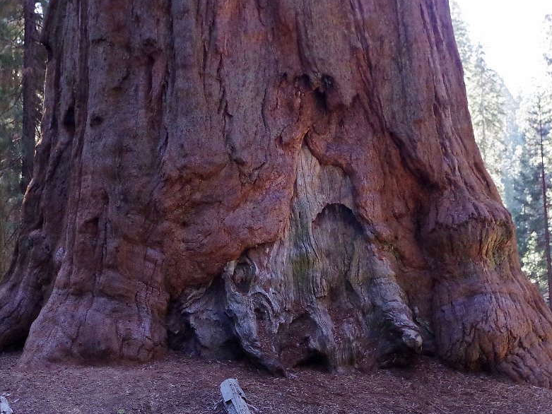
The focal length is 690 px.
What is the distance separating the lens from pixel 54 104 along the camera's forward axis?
8.02 metres

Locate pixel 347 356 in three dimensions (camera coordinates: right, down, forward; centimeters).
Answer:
(66, 138, 640)

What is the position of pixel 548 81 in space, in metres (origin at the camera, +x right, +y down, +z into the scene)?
(10.86, -5.02, 27.89)

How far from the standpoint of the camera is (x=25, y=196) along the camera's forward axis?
8103 mm

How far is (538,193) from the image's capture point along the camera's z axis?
95.2 feet

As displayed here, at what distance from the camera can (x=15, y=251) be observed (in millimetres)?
8170

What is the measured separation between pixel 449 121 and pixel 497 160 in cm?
3111

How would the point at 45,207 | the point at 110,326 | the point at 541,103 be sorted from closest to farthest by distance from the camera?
the point at 110,326 → the point at 45,207 → the point at 541,103

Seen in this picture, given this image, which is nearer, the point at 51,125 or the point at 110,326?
the point at 110,326

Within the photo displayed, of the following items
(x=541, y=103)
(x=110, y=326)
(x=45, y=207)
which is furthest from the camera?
(x=541, y=103)

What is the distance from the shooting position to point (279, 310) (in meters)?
6.40

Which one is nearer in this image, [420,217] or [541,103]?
[420,217]

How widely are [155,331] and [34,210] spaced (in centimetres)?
256

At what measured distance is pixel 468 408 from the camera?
18.9ft

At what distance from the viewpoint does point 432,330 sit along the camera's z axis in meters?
6.77

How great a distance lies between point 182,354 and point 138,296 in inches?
27.1

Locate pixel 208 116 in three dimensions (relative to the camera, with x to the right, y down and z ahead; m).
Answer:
(-0.64, -0.87, 6.54)

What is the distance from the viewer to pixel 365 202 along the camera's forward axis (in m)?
6.83

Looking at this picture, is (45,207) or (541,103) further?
(541,103)

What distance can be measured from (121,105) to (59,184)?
1495 millimetres

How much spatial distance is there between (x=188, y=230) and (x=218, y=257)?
1.26 ft

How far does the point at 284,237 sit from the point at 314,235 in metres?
0.32

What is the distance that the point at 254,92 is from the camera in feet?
22.0
